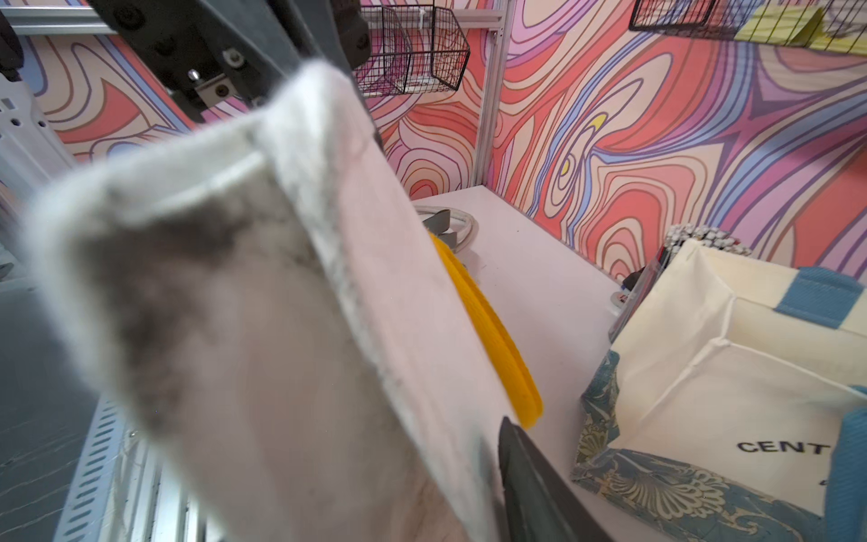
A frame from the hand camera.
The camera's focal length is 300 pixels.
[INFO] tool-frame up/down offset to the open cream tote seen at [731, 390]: 70 millimetres down.
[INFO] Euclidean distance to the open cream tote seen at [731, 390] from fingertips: 238 millimetres.
